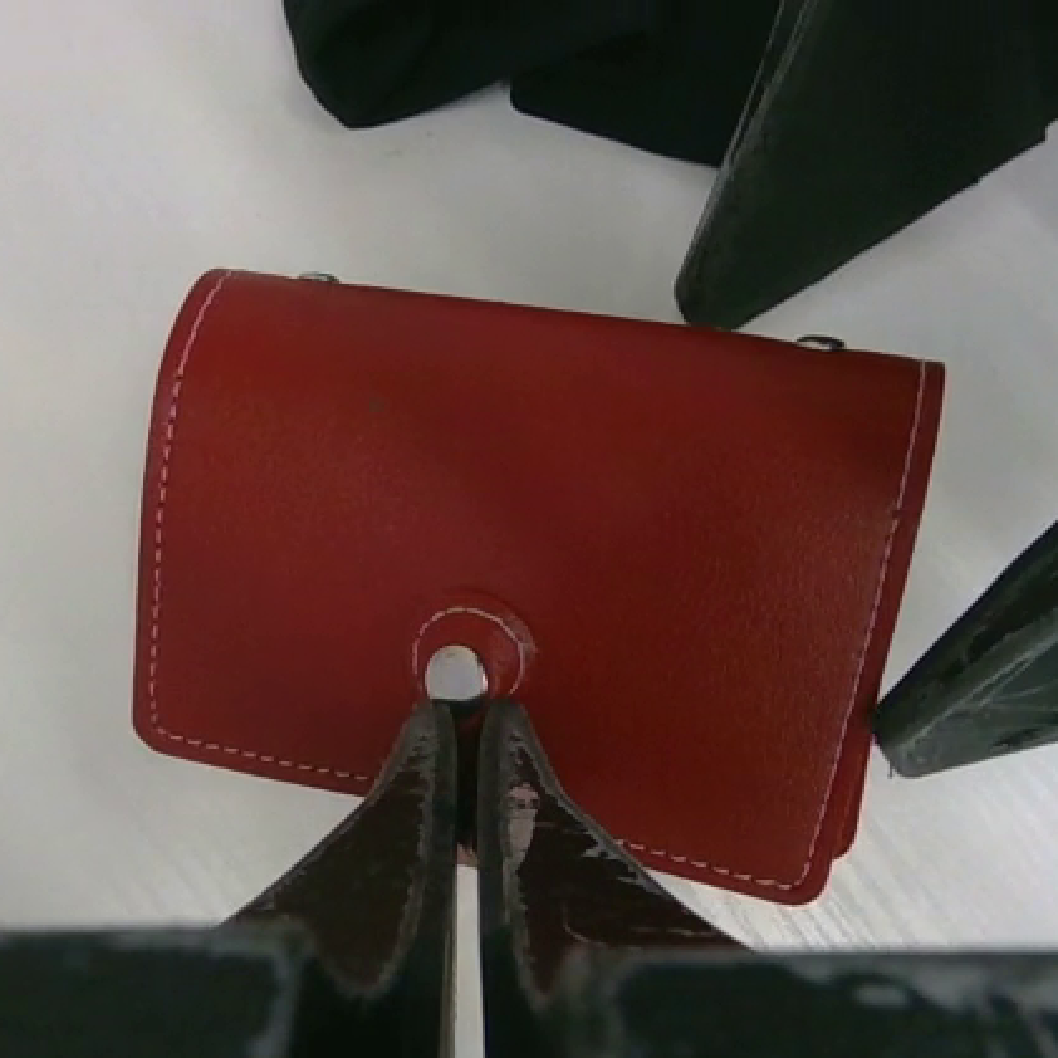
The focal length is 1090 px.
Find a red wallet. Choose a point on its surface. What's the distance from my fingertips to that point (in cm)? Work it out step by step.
Where the fingertips would meet: pixel (473, 733), depth: about 14.9 cm
Red wallet: pixel (599, 498), depth: about 14.2 cm
Ahead = object depth - fingertip depth = 14.2 - 14.9 = -0.7 cm
Right of the fingertips: about 1.7 cm
Down from the fingertips: about -3.1 cm
Total distance = sqrt(ahead^2 + right^2 + down^2) = sqrt((-0.7)^2 + 1.7^2 + (-3.1)^2) = 3.6 cm
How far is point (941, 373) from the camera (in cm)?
14.0
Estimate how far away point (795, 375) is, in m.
0.14
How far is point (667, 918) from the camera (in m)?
0.08
